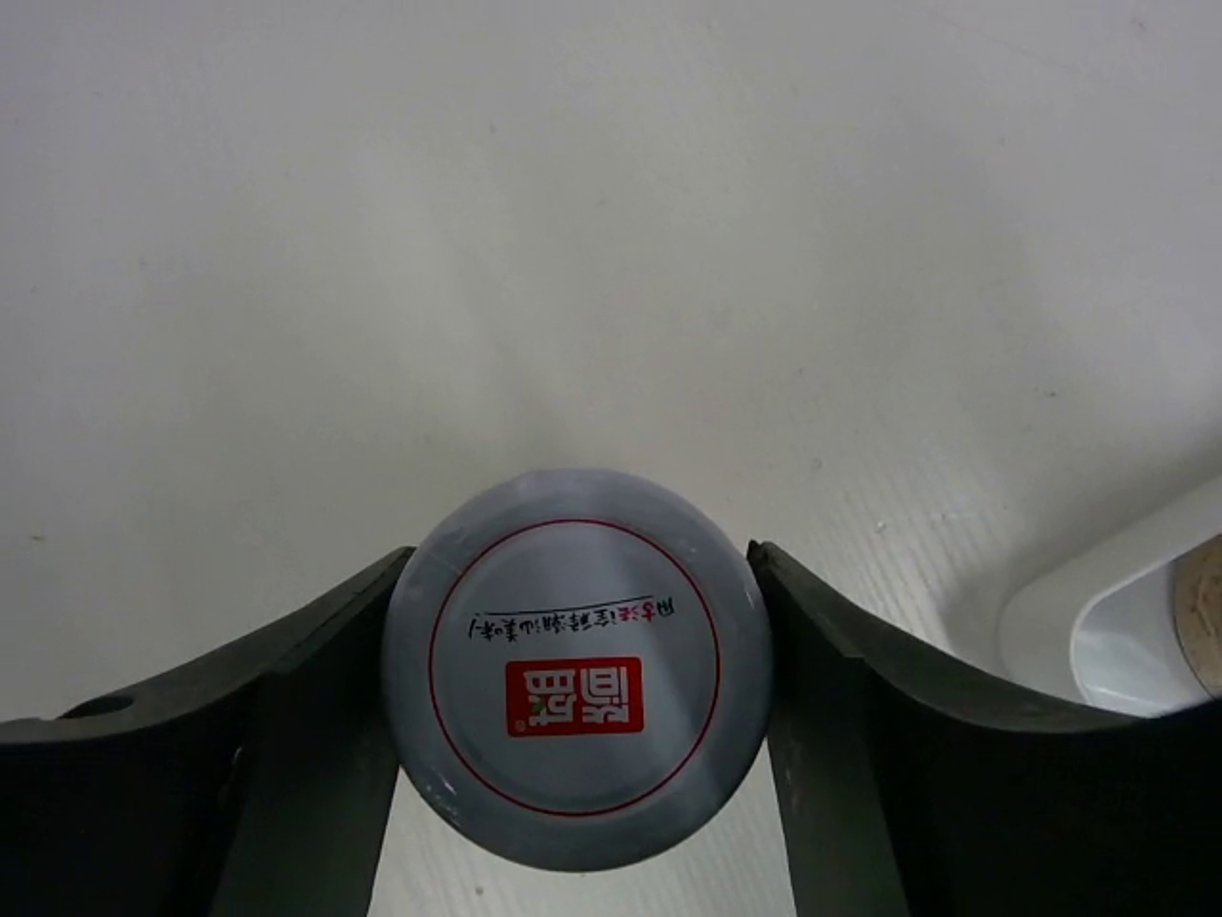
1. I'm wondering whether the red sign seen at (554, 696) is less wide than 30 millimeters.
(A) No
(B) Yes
B
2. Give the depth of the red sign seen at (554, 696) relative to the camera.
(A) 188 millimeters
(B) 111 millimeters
B
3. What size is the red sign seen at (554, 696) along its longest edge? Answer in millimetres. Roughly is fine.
20 millimeters.
